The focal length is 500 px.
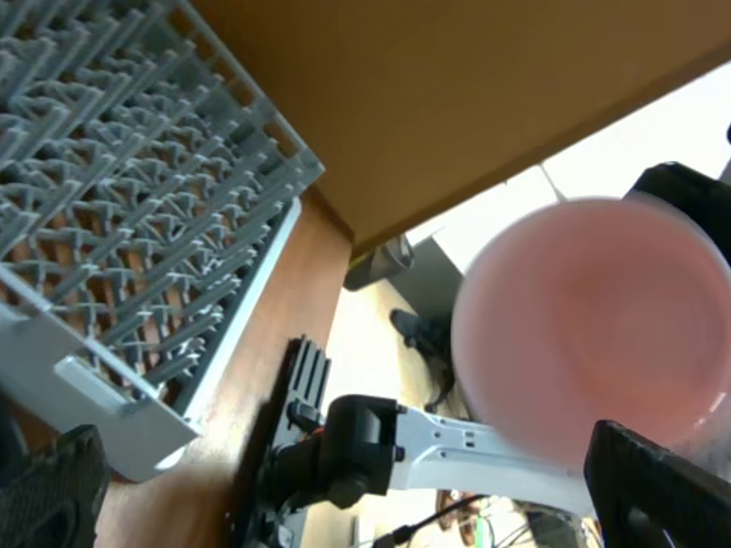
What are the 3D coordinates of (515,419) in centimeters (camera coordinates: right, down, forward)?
(4.0, 3.9, 13.4)

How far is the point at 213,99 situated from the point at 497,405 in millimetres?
643

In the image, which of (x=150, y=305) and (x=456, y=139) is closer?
(x=150, y=305)

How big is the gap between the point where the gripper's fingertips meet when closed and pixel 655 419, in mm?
83

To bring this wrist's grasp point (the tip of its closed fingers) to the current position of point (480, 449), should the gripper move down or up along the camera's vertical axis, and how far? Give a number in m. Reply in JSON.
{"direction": "down", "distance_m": 0.121}

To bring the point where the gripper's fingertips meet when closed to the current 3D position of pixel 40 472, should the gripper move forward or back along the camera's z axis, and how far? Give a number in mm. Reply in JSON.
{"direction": "back", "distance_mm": 21}

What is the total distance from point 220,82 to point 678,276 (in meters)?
0.655

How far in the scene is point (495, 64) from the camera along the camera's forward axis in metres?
0.711

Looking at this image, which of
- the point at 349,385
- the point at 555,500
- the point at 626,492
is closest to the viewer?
the point at 626,492

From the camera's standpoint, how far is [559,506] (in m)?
0.434

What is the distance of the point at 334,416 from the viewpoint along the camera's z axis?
0.460 meters

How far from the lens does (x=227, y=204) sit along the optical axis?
626mm

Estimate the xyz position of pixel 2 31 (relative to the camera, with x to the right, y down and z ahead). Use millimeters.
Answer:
(-336, -225, 442)

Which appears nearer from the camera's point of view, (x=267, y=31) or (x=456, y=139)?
(x=267, y=31)

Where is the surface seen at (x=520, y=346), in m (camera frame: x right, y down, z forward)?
(0.043, 0.020, 0.140)

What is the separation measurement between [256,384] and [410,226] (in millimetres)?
442

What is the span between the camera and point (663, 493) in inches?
2.95

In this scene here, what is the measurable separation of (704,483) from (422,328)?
2778mm

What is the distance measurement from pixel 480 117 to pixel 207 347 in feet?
1.731

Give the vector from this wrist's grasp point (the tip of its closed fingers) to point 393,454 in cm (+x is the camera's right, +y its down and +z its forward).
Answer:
(2.8, 12.4, 33.7)

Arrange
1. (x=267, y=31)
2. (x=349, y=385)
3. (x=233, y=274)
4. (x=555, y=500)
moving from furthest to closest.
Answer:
(x=349, y=385) > (x=267, y=31) > (x=233, y=274) > (x=555, y=500)

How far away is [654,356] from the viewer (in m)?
0.131

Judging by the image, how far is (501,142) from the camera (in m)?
0.782

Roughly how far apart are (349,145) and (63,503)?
77.7cm

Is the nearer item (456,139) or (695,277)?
(695,277)

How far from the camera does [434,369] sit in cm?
283.4

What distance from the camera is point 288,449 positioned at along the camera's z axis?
498 millimetres
